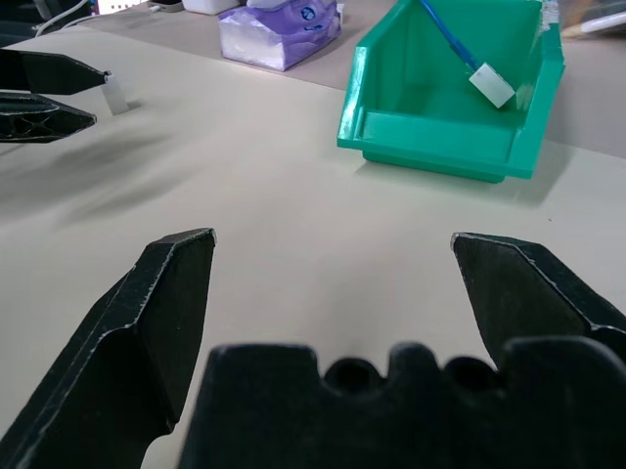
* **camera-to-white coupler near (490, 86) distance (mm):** 291
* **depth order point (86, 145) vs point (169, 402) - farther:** point (86, 145)
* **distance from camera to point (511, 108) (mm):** 306
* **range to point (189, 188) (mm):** 274
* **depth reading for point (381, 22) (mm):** 286
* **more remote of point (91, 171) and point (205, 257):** point (91, 171)
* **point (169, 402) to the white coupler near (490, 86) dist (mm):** 312
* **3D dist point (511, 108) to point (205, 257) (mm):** 302
